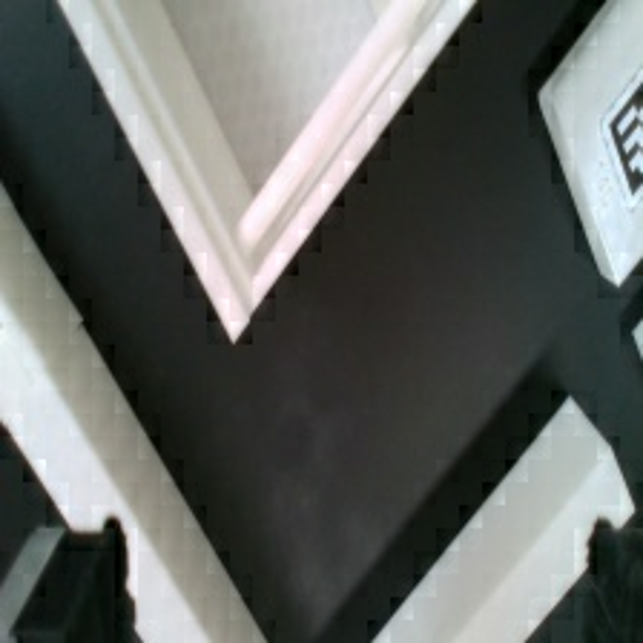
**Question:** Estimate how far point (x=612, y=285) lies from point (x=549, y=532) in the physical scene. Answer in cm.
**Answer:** ~6.9 cm

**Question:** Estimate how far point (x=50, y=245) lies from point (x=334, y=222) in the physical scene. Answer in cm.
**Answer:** ~11.5 cm

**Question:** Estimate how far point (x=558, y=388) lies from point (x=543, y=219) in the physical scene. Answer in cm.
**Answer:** ~4.5 cm

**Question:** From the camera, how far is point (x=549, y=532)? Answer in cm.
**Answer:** ~18.0 cm

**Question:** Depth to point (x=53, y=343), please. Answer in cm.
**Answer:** ~17.1 cm

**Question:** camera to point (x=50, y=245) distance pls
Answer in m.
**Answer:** ~0.183 m

